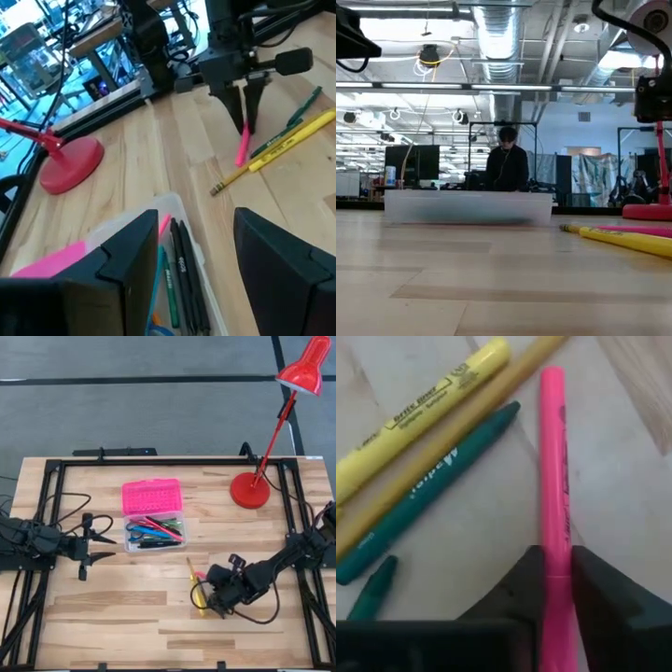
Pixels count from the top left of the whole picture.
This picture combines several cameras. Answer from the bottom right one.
Need the left-right offset of the yellow highlighter at (367, 457) wrt the fingertips.
(A) 62mm to the right
(B) 62mm to the left
Answer: (B)
Are the gripper fingertips closer than 23mm to the pencil at (441, 447)?
(A) No
(B) Yes
Answer: (A)
Left or right of the claw is the green marker at (428, 489)?
(A) right
(B) left
Answer: (B)
How far is the pink highlighter at (551, 457) from where the fingertips are?
(A) 36mm
(B) 17mm
Answer: (A)
How far from the camera would you say the green marker at (428, 489) is?
(A) 100mm
(B) 59mm
Answer: (A)
